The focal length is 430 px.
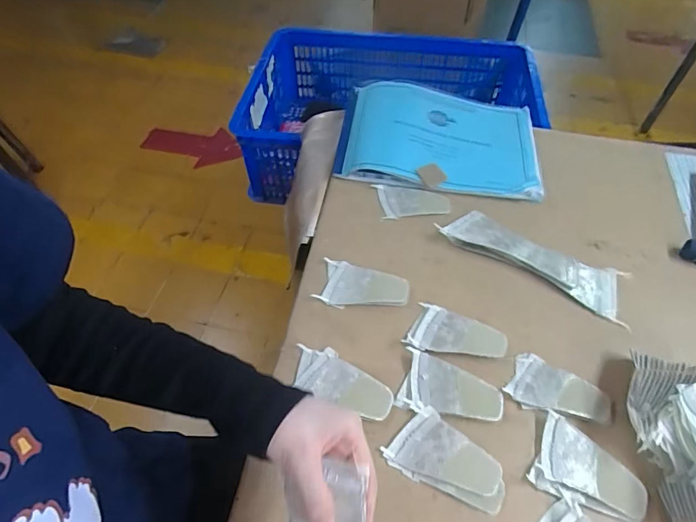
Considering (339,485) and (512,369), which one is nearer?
(339,485)

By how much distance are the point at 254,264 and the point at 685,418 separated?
1114 millimetres

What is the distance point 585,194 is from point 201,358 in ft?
1.711

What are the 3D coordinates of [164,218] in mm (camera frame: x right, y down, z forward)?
(-594, -139, 1398)

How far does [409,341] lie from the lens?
454 mm

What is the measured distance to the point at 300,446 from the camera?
284 millimetres

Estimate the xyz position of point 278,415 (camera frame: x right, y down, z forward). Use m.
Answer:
(-0.048, 0.105, 0.291)

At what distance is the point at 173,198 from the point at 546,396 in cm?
129.0

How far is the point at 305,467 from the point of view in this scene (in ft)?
0.918

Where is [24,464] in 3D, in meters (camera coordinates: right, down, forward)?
(-0.162, 0.102, 0.214)

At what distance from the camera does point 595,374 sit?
44.3 centimetres

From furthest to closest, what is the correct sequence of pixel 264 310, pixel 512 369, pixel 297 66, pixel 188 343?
pixel 264 310 > pixel 297 66 > pixel 512 369 > pixel 188 343

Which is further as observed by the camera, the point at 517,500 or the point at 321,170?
the point at 321,170

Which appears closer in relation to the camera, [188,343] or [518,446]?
[188,343]

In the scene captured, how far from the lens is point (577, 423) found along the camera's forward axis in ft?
1.321

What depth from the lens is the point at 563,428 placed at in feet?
1.311

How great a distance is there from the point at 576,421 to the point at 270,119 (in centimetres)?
85.1

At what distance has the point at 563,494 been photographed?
37.1cm

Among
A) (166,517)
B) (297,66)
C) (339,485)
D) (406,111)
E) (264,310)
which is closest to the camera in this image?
(339,485)

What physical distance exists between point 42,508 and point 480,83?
1034mm

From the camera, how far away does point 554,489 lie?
0.373 m

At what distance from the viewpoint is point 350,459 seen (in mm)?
298
